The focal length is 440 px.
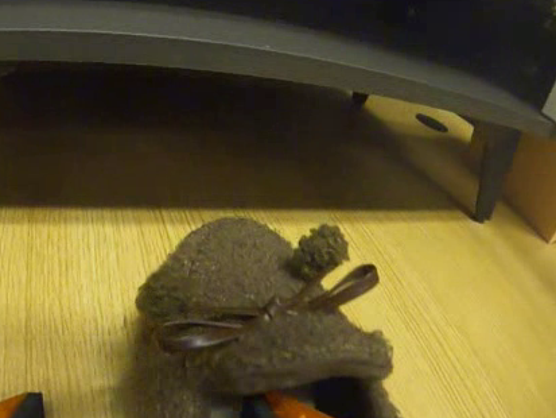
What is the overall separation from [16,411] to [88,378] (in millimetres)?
65

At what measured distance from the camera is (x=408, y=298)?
0.29m

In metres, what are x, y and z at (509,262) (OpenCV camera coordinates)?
(0.234, 0.056, 0.380)

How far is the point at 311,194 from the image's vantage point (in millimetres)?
357

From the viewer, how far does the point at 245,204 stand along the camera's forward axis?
0.32 meters

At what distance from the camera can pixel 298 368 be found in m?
0.13

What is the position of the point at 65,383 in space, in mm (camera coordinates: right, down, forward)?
(-90, 91, 162)

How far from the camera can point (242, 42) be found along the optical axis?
0.669 feet

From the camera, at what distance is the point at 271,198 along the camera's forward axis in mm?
334

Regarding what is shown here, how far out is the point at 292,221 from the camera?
0.32 m

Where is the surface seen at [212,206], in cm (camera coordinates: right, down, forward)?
(-4.6, -0.2, 30.3)

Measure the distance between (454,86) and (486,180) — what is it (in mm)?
150

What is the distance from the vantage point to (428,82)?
0.26 meters

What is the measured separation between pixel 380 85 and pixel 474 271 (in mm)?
203

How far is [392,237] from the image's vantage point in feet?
1.13
